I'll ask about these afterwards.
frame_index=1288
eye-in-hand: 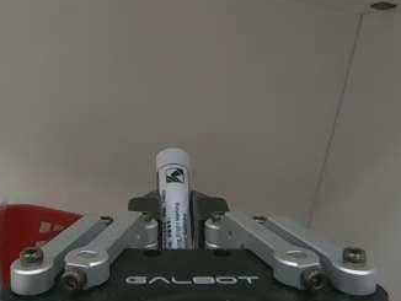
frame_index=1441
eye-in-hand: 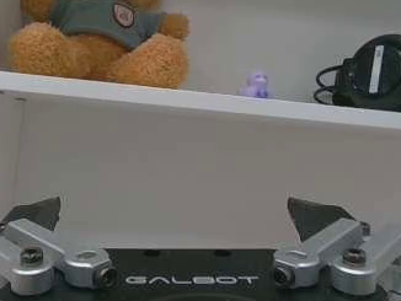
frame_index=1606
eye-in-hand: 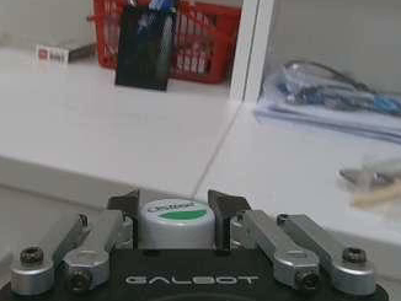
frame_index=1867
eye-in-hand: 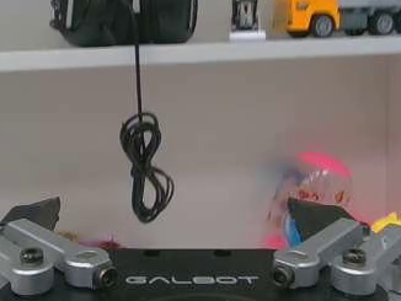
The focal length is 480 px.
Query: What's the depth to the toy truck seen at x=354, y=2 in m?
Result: 0.635
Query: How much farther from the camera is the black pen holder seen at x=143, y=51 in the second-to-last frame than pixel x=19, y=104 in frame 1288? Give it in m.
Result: 0.234
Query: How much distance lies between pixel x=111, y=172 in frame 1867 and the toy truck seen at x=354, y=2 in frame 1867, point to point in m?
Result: 0.417
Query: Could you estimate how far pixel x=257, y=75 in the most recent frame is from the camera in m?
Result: 0.758
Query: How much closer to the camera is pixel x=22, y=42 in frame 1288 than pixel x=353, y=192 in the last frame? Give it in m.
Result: 0.469
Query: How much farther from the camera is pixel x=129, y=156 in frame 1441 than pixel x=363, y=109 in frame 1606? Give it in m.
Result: 0.104
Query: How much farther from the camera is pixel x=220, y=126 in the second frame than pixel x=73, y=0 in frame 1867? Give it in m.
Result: 0.259
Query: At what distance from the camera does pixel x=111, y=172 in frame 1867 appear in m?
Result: 0.727
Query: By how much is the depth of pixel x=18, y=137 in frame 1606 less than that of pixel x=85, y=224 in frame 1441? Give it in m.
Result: 0.319
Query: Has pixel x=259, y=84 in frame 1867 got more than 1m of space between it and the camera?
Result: no
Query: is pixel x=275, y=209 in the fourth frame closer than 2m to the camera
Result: yes
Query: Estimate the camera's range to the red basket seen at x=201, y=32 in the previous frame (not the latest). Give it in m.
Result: 0.695
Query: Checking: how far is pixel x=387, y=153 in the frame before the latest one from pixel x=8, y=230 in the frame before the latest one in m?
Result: 0.365
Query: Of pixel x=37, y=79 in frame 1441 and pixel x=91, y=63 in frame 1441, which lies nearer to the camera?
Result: pixel x=37, y=79 in frame 1441
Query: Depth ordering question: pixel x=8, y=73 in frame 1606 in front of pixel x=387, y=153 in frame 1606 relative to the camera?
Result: no
